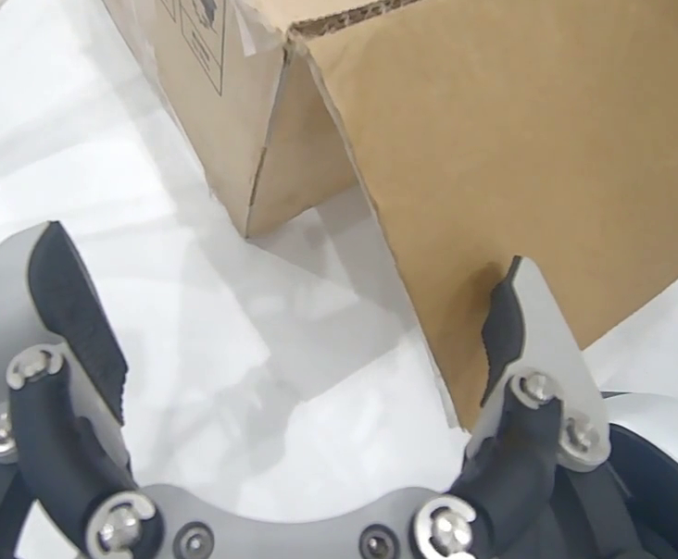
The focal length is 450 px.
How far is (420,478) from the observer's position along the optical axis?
0.836 feet

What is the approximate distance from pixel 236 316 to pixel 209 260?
0.118ft

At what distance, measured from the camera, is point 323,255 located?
10.52 inches

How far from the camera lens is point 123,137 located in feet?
0.817

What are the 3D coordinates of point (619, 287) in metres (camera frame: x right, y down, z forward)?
(0.105, 0.003, 0.178)

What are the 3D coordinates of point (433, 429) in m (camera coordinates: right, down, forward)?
(0.052, 0.083, 0.263)

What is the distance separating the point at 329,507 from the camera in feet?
0.783

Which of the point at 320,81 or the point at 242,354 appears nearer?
the point at 320,81

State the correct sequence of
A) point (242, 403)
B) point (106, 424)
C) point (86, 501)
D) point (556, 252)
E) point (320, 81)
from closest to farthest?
point (86, 501) < point (106, 424) < point (320, 81) < point (556, 252) < point (242, 403)

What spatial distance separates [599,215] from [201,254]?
7.46 inches

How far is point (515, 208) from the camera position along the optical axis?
14.4 centimetres

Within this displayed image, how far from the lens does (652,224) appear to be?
181 mm

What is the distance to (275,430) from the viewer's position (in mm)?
239

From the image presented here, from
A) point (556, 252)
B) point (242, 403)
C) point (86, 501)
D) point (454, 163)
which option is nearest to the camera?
point (86, 501)

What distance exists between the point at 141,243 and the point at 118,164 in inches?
2.08

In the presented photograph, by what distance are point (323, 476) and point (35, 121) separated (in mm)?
263

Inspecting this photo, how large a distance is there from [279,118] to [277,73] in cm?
2.4

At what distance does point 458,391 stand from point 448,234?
5.3 cm

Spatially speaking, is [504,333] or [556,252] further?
[556,252]

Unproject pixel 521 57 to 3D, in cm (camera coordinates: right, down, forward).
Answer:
(5.6, -6.7, 13.5)

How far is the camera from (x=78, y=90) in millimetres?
247

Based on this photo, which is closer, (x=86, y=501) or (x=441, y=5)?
(x=86, y=501)

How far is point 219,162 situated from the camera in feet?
0.677
